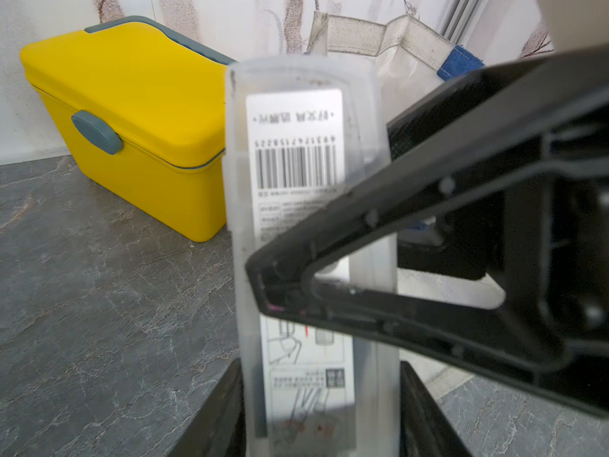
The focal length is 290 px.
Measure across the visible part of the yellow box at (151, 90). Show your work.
Physical span: about 19.5 cm
Edge pixels: (96, 181), (184, 37)
Apparent span = sqrt((184 - 96)^2 + (181 - 37)^2) = 169 px
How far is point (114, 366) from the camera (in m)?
0.269
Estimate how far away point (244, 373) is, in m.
0.078
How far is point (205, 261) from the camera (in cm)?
34.8
